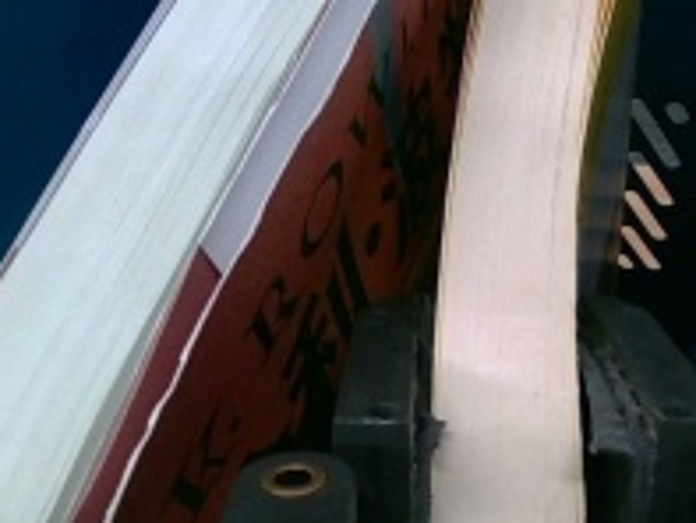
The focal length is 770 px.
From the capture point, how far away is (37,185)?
127mm

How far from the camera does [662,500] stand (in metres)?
0.065

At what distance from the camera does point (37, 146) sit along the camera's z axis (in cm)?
12.5

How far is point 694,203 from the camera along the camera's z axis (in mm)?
231

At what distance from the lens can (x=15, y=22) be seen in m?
0.115

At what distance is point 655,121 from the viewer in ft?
0.699
